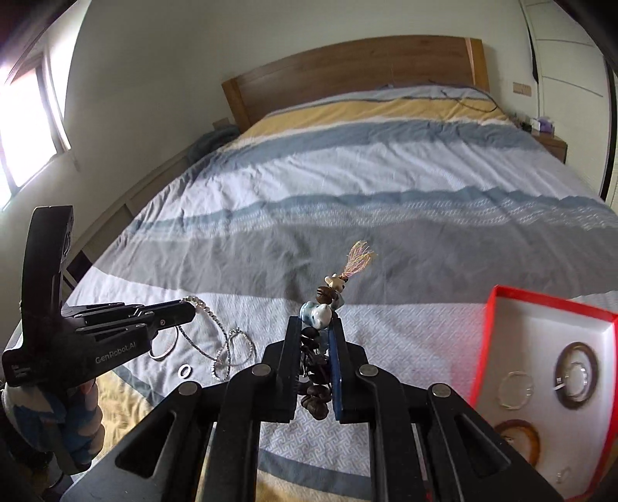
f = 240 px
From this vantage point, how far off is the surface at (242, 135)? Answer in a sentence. Its depth is about 124.3 centimetres.
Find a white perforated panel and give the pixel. I don't see any white perforated panel in this image.
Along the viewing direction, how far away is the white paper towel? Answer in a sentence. I can't tell, because I don't see any white paper towel.
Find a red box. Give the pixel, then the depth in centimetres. (488, 348), 15.0 centimetres
